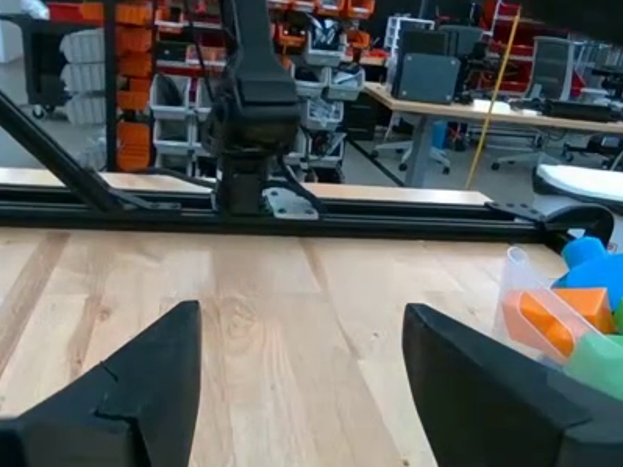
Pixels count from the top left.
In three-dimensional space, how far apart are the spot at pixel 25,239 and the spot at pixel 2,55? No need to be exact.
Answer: 4507mm
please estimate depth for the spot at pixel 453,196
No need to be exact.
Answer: 743mm
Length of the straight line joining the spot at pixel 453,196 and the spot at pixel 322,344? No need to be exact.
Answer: 437mm
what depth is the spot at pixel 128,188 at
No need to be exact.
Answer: 594mm
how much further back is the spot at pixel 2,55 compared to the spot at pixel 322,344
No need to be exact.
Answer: 3621mm
